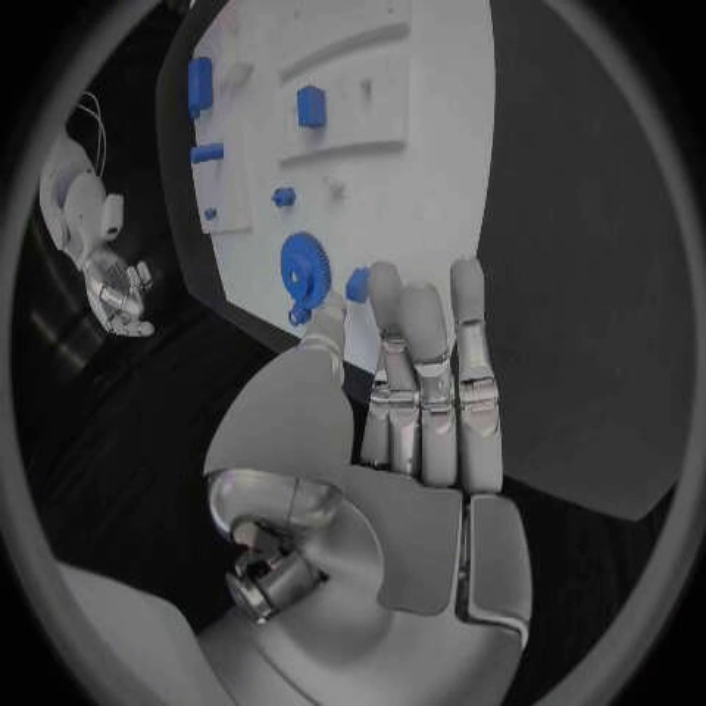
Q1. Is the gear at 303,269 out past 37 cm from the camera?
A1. nope

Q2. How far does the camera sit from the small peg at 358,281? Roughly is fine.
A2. 14 cm

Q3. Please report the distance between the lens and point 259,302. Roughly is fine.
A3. 27 cm

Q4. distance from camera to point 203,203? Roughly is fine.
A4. 22 cm

